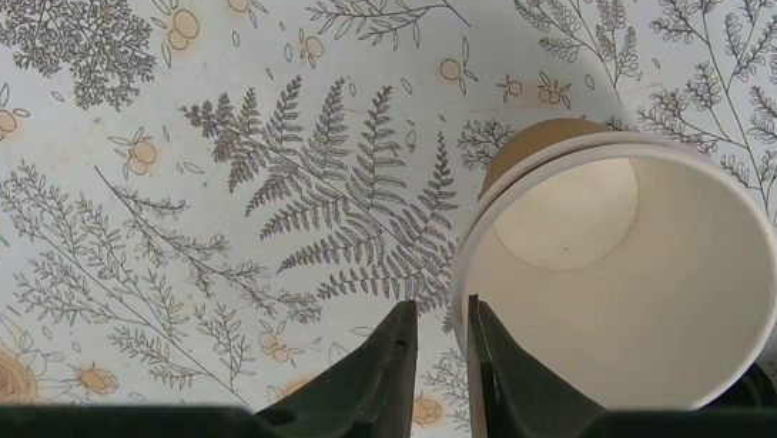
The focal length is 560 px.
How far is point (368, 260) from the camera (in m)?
0.263
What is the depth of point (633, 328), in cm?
20.1
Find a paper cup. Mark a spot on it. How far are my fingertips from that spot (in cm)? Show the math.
Where the fingertips would meet: pixel (441, 312), depth ≈ 14.9 cm
Paper cup: pixel (628, 263), depth ≈ 22.9 cm
Ahead = object depth - fingertip depth = 22.9 - 14.9 = 8.0 cm
Right of the fingertips ≈ 7.5 cm
Down from the fingertips ≈ -1.0 cm
Distance = √(ahead² + right² + down²) = √(8.0² + 7.5² + (-1.0)²) = 11.0 cm
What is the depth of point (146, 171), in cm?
25.0
